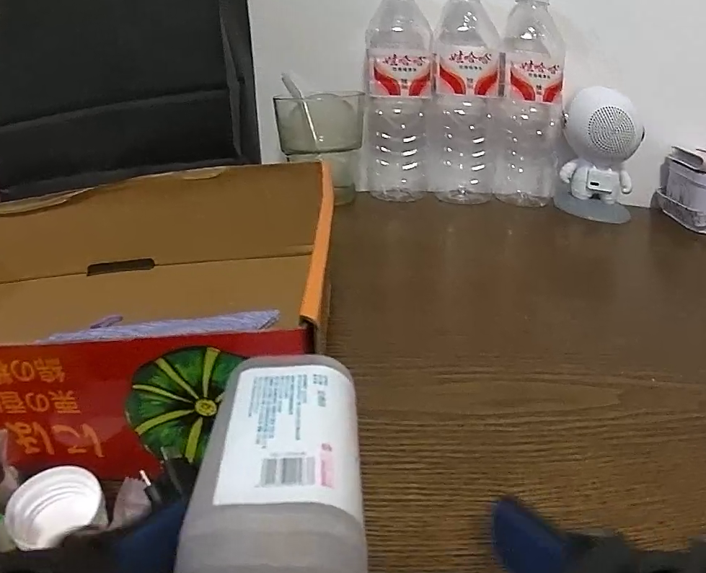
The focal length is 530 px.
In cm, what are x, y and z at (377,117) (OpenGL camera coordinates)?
(2.3, 16.1, -49.2)

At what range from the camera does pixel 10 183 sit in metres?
0.451

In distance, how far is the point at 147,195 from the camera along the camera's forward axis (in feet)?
1.214

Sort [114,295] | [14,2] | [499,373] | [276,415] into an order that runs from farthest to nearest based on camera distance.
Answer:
[14,2], [114,295], [499,373], [276,415]

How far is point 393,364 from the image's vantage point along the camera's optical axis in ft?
0.882

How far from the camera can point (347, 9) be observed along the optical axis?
49.3 cm

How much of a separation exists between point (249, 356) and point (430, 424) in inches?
3.83

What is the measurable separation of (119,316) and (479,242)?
0.277 m

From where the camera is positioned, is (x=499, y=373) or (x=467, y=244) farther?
(x=467, y=244)

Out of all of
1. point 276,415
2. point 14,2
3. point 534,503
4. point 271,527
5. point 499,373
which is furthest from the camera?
point 14,2

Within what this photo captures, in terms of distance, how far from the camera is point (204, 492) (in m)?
0.110

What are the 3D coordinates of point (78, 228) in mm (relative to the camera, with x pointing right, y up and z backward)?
(-211, 52, -376)

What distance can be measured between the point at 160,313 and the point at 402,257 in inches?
6.89

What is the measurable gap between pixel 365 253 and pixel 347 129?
15.7 centimetres

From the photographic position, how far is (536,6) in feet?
1.463

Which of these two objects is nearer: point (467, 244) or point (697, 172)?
point (467, 244)

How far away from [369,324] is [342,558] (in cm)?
21.0

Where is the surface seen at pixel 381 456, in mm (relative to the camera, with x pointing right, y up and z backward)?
(12, -68, -209)

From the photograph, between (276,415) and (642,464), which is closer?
(276,415)

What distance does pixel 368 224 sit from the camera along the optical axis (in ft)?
1.515

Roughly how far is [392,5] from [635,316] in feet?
1.140

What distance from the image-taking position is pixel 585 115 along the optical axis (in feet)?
1.514

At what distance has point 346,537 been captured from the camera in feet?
0.334
